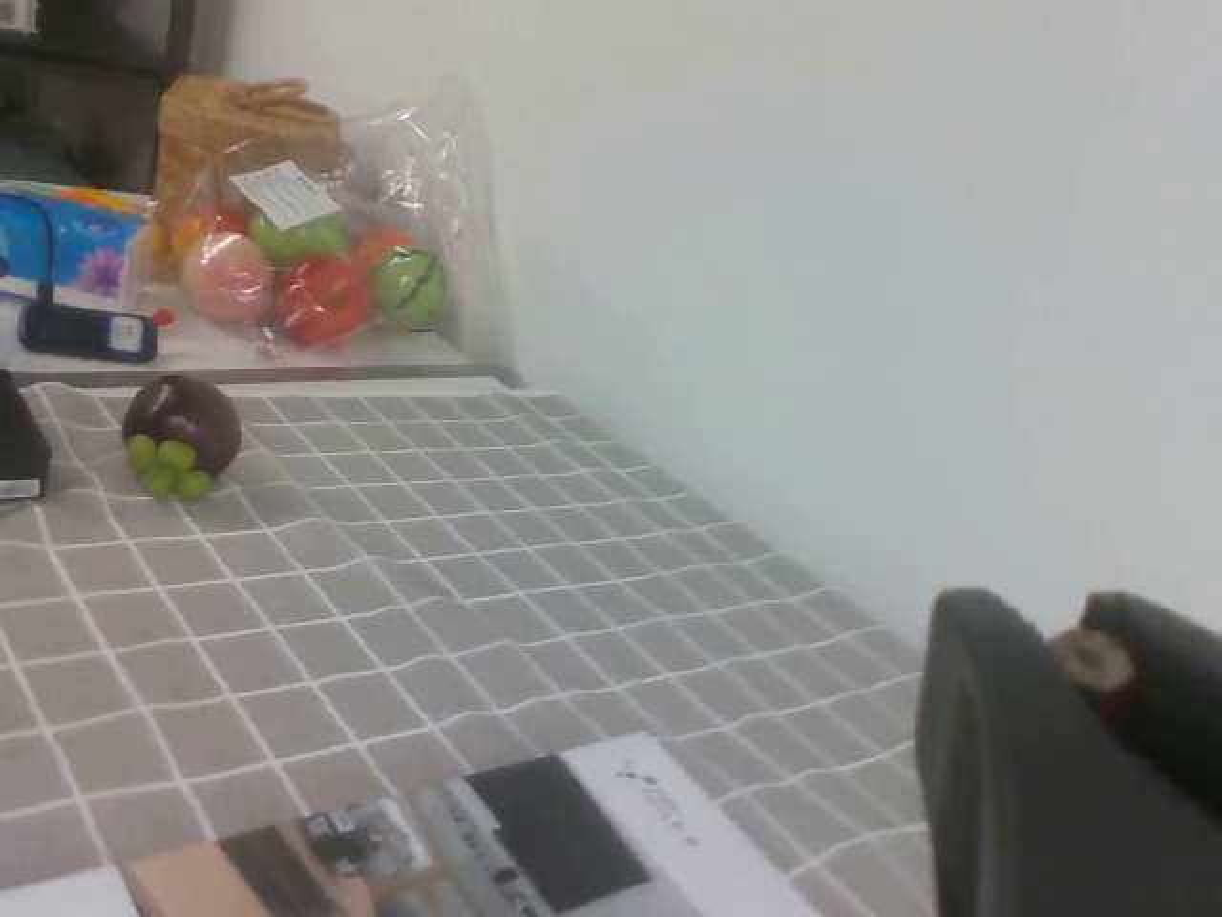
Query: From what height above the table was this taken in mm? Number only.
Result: 327
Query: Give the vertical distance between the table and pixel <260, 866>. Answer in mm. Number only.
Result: 21
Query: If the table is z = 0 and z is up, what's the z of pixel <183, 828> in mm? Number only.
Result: 0
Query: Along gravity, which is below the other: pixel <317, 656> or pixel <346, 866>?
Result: pixel <317, 656>
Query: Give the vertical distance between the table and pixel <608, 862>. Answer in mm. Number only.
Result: 19
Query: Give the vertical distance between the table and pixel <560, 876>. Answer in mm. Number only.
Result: 19
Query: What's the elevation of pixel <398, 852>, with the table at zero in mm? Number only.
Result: 21
